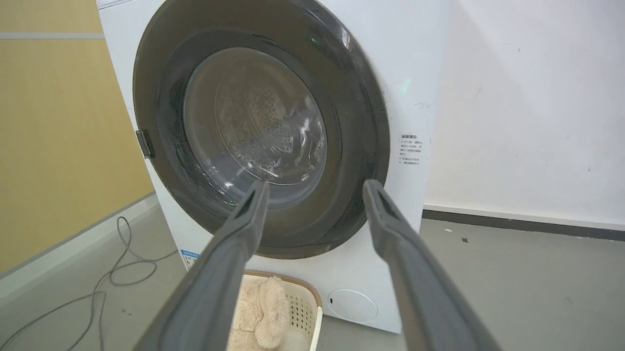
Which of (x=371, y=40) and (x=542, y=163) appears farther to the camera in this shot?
(x=542, y=163)

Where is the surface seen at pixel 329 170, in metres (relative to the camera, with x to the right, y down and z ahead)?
(0.030, -0.006, 0.394)

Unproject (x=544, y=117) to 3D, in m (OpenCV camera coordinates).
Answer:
(0.668, -0.161, 0.654)

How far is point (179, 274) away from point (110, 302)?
0.20 m

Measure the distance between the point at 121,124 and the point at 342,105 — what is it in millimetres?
1078

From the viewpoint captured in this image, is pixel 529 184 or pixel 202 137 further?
pixel 529 184

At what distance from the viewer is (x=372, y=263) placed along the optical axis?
46.9 centimetres

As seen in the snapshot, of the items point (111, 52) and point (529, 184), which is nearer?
point (111, 52)

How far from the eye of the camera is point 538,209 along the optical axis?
778 millimetres

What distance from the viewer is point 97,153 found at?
924mm

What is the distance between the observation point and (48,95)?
2.480ft

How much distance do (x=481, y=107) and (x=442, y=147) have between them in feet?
0.52

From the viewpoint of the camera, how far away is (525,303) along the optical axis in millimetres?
596

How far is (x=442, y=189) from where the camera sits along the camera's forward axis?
84.7 cm

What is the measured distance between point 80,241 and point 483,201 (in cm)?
153.0

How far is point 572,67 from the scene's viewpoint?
58.2 cm

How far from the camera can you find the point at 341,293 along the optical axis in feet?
1.74

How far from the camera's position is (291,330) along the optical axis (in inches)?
20.65

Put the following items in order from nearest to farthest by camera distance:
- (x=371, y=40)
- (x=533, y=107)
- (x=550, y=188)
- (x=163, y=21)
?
(x=371, y=40) < (x=163, y=21) < (x=533, y=107) < (x=550, y=188)

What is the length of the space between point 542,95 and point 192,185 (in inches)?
36.85

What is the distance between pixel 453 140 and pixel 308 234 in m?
0.60

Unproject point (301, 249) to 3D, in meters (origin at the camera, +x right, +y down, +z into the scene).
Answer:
(-0.019, 0.146, 0.464)

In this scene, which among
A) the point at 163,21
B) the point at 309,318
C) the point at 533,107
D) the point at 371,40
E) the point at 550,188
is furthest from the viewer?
the point at 550,188
